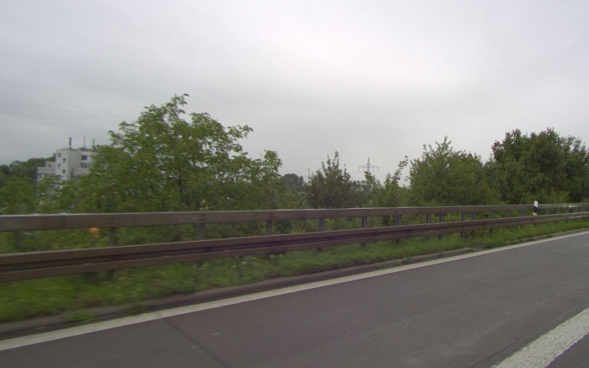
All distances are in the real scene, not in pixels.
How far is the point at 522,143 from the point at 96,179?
3297 centimetres

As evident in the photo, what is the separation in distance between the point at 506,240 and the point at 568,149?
1099 inches

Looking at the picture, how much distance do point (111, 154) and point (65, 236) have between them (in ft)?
7.09

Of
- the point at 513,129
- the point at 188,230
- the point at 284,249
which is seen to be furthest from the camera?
the point at 513,129

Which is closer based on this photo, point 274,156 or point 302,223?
point 302,223

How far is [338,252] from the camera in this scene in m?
8.05

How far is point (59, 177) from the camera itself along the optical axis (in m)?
10.6

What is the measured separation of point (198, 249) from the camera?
6029mm

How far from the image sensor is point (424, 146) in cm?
2158

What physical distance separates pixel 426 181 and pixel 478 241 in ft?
36.7

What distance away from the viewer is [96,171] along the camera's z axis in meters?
11.1

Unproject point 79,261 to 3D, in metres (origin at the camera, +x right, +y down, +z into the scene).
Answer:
(-2.75, 0.96, 5.01)

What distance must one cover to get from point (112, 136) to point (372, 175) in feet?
26.8

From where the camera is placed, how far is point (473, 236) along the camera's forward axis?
458 inches

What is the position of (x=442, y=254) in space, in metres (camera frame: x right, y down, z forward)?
(3.65, 1.67, 9.14)

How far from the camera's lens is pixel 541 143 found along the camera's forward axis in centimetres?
2775

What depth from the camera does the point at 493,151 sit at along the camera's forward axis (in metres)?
29.1

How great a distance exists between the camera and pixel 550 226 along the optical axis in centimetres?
1424

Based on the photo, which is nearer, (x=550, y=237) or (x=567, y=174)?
(x=550, y=237)

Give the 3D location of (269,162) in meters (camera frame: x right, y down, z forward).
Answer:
(-0.84, -0.70, 13.19)

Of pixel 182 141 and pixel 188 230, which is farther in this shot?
pixel 182 141

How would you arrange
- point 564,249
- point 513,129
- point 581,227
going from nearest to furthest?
point 564,249, point 581,227, point 513,129

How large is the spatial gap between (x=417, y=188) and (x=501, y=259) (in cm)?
1313
